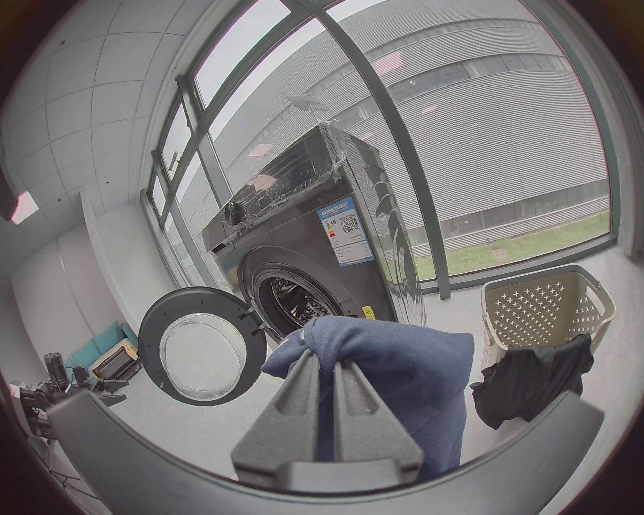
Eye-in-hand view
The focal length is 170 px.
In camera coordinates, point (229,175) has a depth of 143.5 cm.
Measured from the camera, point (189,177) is 175.3 cm away.
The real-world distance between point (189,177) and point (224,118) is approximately 101.2 cm.
